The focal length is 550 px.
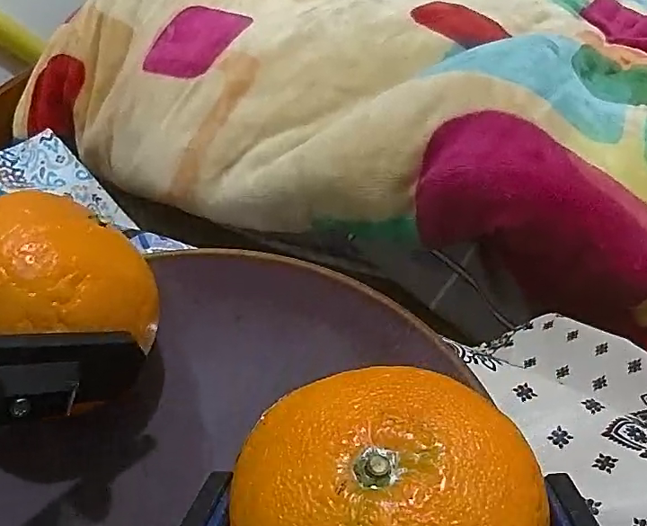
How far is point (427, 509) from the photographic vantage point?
0.080 m

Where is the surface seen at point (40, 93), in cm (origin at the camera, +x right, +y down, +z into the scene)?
(-33.3, -20.9, 57.4)

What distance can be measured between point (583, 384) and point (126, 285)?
179 millimetres

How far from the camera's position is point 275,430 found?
0.325 ft

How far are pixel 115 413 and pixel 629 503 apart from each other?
0.495 ft

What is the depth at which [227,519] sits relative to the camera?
9.6cm

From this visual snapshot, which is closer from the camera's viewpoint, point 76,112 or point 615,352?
point 615,352

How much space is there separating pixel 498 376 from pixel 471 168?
0.152 metres

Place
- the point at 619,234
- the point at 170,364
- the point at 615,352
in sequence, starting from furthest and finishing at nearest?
the point at 619,234, the point at 615,352, the point at 170,364

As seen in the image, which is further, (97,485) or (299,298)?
(299,298)

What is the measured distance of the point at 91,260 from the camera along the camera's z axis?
0.133 meters

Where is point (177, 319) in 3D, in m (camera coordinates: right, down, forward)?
(-0.048, 0.018, 0.179)

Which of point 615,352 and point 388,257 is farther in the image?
point 388,257

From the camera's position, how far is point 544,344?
0.248 meters

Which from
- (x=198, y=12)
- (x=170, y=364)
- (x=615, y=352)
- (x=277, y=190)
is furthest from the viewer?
(x=198, y=12)

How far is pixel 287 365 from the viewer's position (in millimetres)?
163

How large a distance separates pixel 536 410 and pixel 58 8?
4.851 ft

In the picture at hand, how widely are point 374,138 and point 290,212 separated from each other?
75 millimetres

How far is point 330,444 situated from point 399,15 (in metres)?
0.423

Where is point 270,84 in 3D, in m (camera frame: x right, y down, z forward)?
(-0.042, -0.136, 0.406)

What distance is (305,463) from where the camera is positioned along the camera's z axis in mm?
90

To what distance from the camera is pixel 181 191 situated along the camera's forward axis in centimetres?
40.8

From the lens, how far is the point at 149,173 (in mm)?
432
